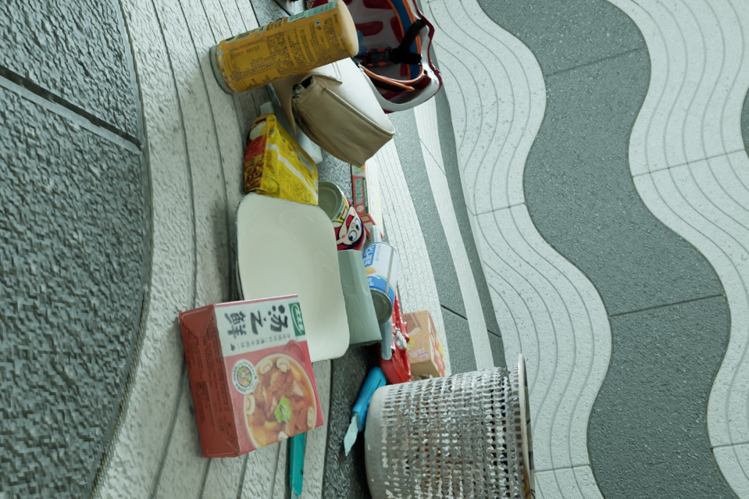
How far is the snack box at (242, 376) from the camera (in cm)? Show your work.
Edge pixels: (235, 301), (261, 448)
Real size across the line of sight: about 12.2 cm
Apparent size = sqrt((261 - 235)^2 + (448 - 301)^2) = 149 px
Focal length: about 720 px
Distance from the camera = focal length * real size / apparent size = 720 * 12.2 / 149 = 59.0 cm
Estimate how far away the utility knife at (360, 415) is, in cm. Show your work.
Edge pixels: (382, 371), (344, 447)
Real size across the line of sight: about 10.8 cm
Apparent size = sqrt((382 - 344)^2 + (447 - 371)^2) = 85 px
Distance from the camera = focal length * real size / apparent size = 720 * 10.8 / 85 = 91.5 cm
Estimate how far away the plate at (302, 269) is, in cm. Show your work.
Edge pixels: (287, 200), (311, 361)
Real size across the line of sight: about 15.9 cm
Apparent size = sqrt((311 - 287)^2 + (361 - 200)^2) = 163 px
Distance from the camera = focal length * real size / apparent size = 720 * 15.9 / 163 = 70.2 cm
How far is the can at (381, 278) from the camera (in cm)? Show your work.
Edge pixels: (371, 243), (389, 318)
Real size across the line of sight: about 9.8 cm
Apparent size = sqrt((389 - 371)^2 + (318 - 243)^2) = 77 px
Distance from the camera = focal length * real size / apparent size = 720 * 9.8 / 77 = 91.6 cm
